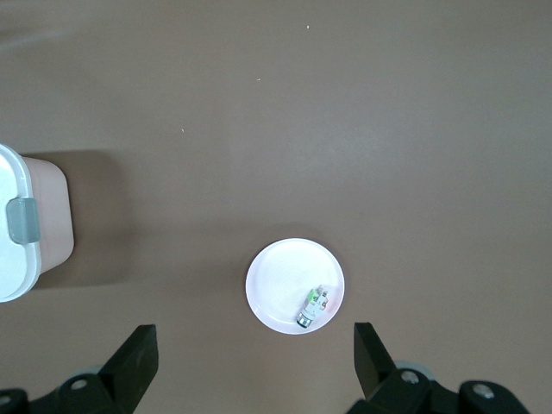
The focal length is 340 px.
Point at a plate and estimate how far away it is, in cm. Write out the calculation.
Position in the image: (290, 267)
Endpoints: (246, 286), (343, 286)
Span in the image = 343 - 246 = 97 px
True span ≈ 18.3 cm
Depth = focal length × true span / span in the image = 340 × 18.3 / 97 = 64.1 cm
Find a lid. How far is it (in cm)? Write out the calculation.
Position in the image: (20, 233)
Endpoints: (20, 156), (20, 295)
Span in the image = 295 - 156 = 139 px
True span ≈ 20.4 cm
Depth = focal length × true span / span in the image = 340 × 20.4 / 139 = 49.9 cm
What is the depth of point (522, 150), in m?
0.615
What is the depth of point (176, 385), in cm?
65.9
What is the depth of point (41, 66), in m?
0.604
